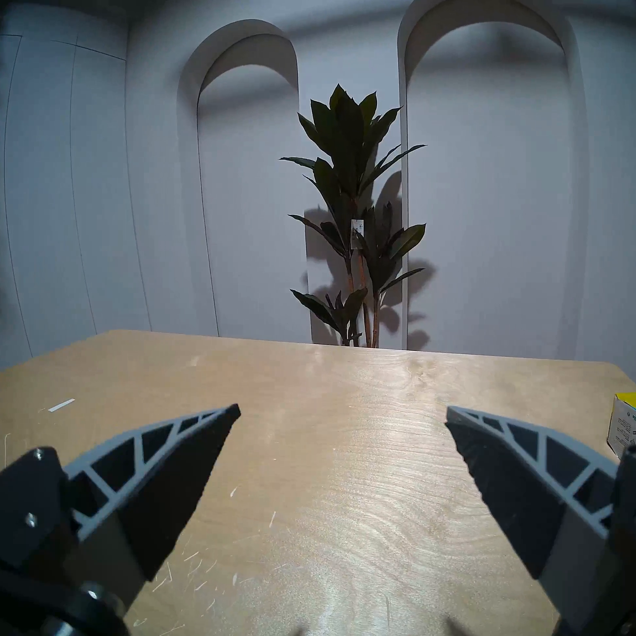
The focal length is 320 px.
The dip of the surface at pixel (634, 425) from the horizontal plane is 88°.
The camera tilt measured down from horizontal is 14°.
